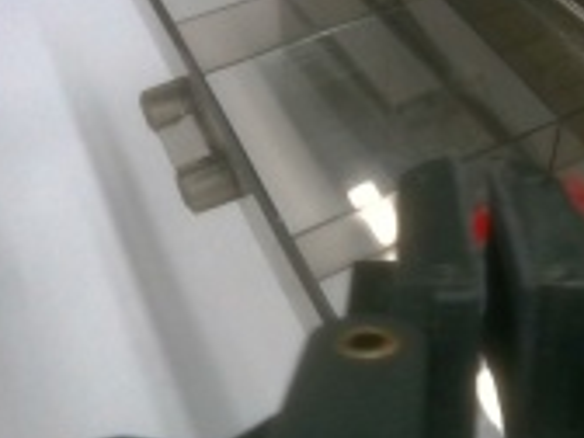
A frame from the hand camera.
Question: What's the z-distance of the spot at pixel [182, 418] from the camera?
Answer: 22.0 centimetres.

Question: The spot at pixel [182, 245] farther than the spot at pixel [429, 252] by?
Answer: 17.4 centimetres.

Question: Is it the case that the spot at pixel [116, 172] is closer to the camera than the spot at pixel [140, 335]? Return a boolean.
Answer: False

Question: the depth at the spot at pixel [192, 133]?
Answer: 16.1 centimetres.

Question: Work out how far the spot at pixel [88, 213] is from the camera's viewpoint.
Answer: 26.8 centimetres.

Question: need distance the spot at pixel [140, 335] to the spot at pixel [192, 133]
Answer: 9.5 centimetres.

